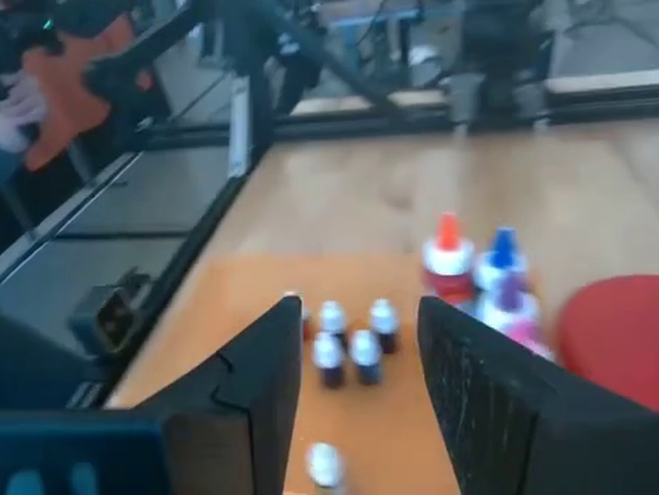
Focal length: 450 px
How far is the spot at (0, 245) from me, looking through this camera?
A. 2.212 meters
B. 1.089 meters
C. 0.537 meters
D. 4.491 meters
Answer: A
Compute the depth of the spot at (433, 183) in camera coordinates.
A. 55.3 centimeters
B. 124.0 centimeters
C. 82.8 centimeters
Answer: A
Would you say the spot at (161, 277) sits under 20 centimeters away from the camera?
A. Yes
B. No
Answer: B
